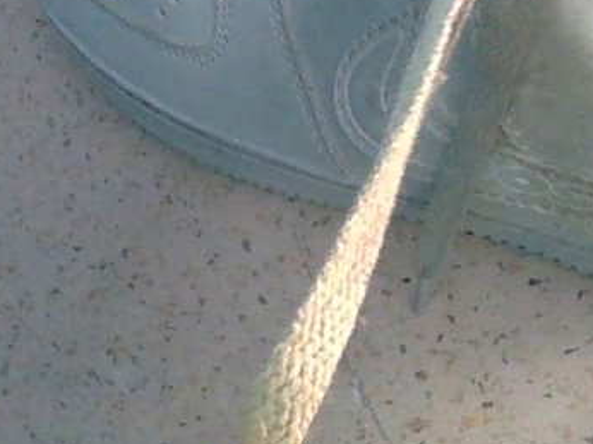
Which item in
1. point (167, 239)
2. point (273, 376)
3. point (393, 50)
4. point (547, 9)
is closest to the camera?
point (273, 376)

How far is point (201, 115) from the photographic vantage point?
0.189 meters

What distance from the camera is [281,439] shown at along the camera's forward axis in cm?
8.0

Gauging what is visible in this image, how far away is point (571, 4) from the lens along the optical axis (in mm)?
108

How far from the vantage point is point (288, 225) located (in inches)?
8.42

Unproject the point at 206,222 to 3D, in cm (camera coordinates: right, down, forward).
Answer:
(-3.0, 0.0, 22.2)

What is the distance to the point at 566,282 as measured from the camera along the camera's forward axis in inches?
7.43

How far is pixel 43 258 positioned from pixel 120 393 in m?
0.058

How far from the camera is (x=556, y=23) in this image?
0.111m

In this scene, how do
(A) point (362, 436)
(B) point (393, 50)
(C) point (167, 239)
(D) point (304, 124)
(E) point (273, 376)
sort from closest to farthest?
(E) point (273, 376)
(B) point (393, 50)
(D) point (304, 124)
(A) point (362, 436)
(C) point (167, 239)

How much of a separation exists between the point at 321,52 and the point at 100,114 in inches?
4.55

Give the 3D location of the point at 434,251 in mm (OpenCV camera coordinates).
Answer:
(39, 8, 193)

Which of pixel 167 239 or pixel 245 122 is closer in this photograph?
pixel 245 122

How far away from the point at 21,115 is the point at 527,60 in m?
0.197

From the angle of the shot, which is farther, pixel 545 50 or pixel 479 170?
pixel 479 170

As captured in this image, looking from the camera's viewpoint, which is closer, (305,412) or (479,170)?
(305,412)

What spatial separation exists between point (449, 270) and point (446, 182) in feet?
0.161

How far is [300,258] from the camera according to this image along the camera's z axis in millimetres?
211

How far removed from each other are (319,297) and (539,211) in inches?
3.27

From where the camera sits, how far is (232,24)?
6.57 inches

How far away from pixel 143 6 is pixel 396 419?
0.447 ft

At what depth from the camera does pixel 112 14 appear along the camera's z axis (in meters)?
0.188

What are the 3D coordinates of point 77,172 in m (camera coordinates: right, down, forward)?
(-0.080, -0.018, 0.239)
